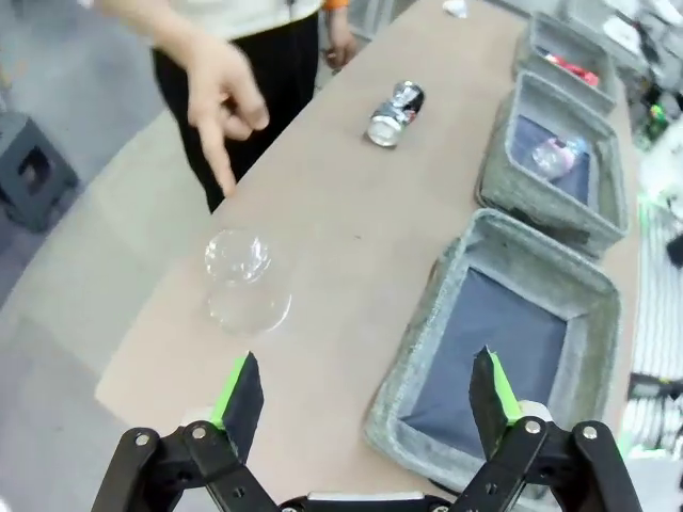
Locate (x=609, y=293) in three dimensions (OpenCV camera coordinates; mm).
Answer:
(326, 39, 401)

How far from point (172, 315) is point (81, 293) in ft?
3.998

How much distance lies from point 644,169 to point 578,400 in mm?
775

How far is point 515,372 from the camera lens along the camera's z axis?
0.407m

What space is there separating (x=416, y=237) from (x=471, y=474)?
0.286 meters

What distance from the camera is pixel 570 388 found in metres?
0.398

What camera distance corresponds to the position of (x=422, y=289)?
17.57 inches

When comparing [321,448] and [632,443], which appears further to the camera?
[632,443]

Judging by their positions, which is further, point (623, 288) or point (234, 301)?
point (623, 288)

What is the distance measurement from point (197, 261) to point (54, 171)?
4.755ft

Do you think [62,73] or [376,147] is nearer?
[376,147]

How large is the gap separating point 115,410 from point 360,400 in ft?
0.862

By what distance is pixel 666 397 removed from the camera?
0.530 meters

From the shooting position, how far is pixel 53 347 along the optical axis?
1159mm

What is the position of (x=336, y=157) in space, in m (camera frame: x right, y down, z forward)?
(-0.013, -0.145, 0.520)

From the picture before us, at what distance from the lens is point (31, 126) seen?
108.2 centimetres

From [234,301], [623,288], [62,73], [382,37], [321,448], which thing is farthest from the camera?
[62,73]

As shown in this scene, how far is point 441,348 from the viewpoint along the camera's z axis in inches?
16.11

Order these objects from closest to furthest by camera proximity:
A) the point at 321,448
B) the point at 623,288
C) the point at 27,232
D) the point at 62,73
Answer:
1. the point at 321,448
2. the point at 623,288
3. the point at 62,73
4. the point at 27,232

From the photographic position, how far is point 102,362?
1.177 metres

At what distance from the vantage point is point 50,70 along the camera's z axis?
102.5 cm

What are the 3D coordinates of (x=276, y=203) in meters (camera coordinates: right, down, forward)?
(-0.087, -0.074, 0.475)

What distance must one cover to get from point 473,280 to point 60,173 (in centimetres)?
171.4
